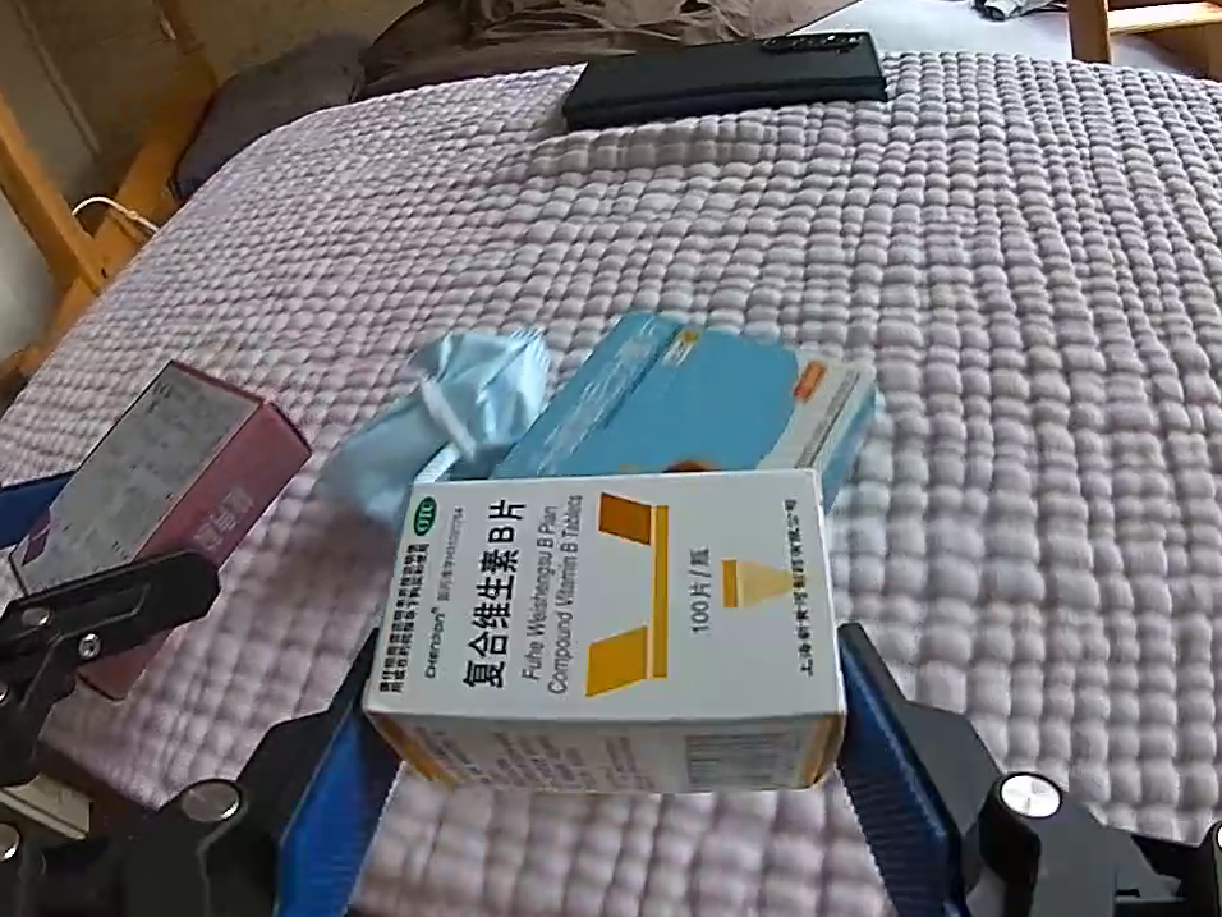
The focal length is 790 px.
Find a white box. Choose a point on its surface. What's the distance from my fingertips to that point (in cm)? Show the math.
Where the fingertips would meet: at (630, 676), depth ≈ 12.9 cm
White box: at (642, 631), depth ≈ 9.6 cm
Ahead = object depth - fingertip depth = 9.6 - 12.9 = -3.3 cm
Right of the fingertips ≈ 0.1 cm
Down from the fingertips ≈ -1.5 cm
Straight-line distance = √(ahead² + right² + down²) = √((-3.3)² + 0.1² + (-1.5)²) = 3.6 cm
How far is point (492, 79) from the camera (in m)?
0.452
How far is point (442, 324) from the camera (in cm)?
29.0
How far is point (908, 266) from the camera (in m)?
0.260
